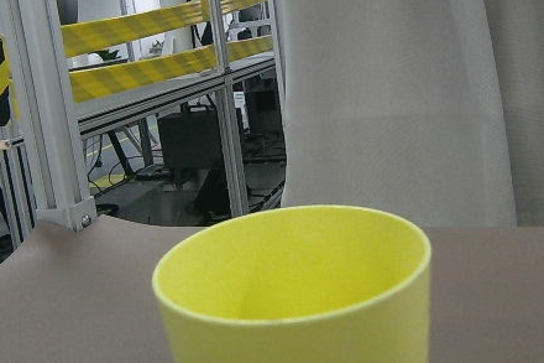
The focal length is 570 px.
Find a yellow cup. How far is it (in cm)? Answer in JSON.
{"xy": [297, 302], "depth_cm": 19.3}
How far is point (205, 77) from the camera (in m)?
2.06
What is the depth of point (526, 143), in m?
0.89
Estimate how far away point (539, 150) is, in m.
0.88
